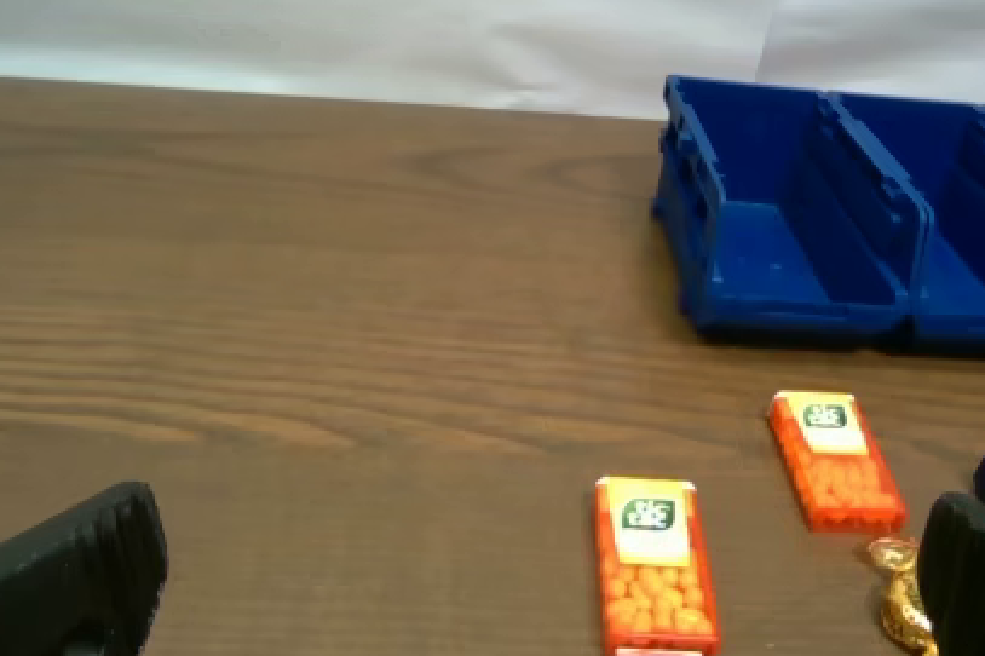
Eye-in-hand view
In the wrist cam, what up/down offset separates the end effector's pointing axis from the gold candy at pixel (894, 553)?
down by 0.161 m
How far does the gold candy at pixel (894, 553) sit to either side of the jaws?
right by 0.130 m
Forward distance along the tool axis, fingertips to the blue tray at pixel (877, 231)?
0.298 m
Which direction, left or right, aligns the end effector with the blue tray at pixel (877, 231)?
right
Operator question: is the end orange box at pixel (850, 499) to the gripper's left in this view?
no
How far forward along the approach axis does the gold candy at pixel (894, 553) sit relative to the gripper's fingertips?
0.151 m
